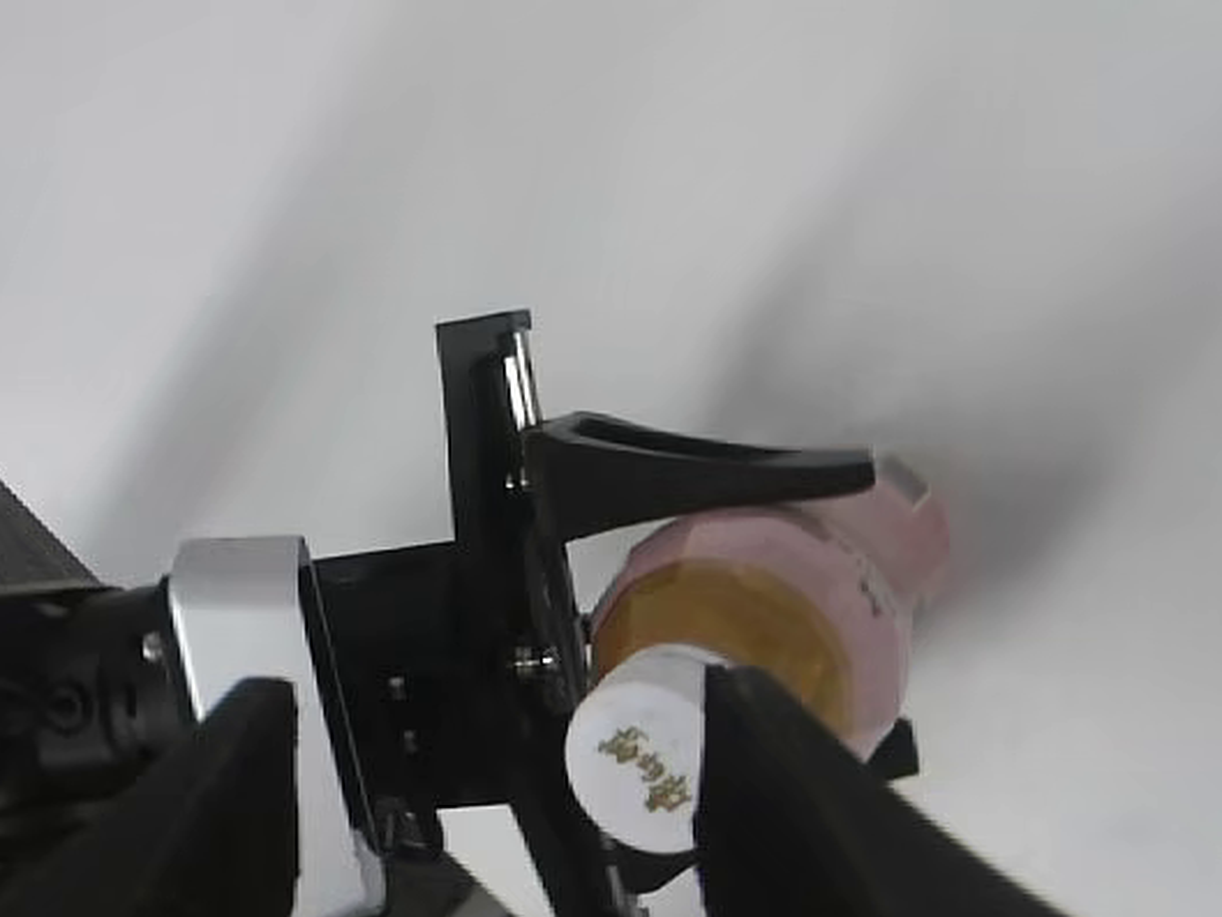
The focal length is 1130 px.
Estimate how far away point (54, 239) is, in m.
0.57
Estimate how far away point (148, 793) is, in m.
0.09
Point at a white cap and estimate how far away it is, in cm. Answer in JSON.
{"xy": [636, 728], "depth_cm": 17.6}
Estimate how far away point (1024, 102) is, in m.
0.36
